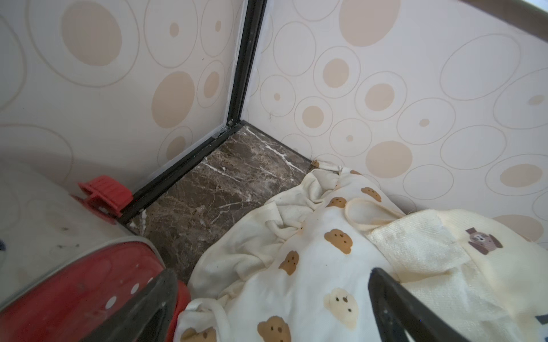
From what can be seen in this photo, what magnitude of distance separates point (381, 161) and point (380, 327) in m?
0.500

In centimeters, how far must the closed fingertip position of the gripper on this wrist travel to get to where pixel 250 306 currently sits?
16.6

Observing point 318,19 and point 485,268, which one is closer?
point 485,268

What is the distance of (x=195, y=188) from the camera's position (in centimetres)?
36.7

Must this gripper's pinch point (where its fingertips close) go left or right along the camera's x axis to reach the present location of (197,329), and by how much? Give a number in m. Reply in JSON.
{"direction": "left", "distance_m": 0.078}

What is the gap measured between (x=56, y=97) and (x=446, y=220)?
1.502 ft

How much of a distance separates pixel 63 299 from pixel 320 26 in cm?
51.8

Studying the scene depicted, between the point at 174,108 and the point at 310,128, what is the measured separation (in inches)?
13.45

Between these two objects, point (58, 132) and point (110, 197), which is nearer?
point (110, 197)

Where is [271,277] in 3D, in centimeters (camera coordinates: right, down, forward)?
(-0.1, 13.4, 25.6)

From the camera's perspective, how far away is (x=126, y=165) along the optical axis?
327mm

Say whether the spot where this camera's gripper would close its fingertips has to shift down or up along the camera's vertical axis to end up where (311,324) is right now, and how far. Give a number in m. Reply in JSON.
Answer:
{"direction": "down", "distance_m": 0.106}

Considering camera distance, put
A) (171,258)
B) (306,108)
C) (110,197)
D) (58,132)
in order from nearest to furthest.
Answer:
(110,197) < (58,132) < (171,258) < (306,108)

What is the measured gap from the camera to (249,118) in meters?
0.601

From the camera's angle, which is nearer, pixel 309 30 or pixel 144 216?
pixel 144 216

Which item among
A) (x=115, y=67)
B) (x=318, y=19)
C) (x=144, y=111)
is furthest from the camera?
(x=318, y=19)

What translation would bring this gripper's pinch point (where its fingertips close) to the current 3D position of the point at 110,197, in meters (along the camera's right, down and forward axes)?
(-0.142, -0.028, 0.073)

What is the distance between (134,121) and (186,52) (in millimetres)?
142

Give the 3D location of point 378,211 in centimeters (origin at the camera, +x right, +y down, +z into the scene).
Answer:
(18.0, 6.5, 32.4)

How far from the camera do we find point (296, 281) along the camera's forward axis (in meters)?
0.238

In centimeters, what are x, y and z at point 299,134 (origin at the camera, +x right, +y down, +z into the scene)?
(8.1, -9.9, 56.1)

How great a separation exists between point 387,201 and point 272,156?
0.908 feet

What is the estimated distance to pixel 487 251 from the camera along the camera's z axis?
0.204 meters

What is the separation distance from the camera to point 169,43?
0.974ft

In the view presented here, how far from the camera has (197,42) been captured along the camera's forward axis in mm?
349

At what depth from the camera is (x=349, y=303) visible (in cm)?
22.3

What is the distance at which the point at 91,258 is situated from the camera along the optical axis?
0.104 metres
